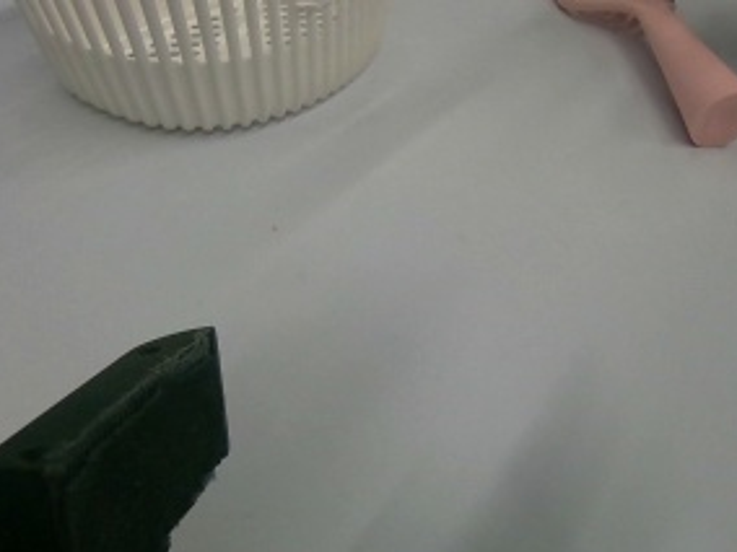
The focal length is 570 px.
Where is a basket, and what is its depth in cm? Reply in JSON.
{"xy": [177, 63], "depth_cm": 19.5}
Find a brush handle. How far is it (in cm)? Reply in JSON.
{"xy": [714, 97], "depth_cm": 24.5}
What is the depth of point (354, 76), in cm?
25.7
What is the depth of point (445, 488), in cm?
15.0
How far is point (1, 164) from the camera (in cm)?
20.2
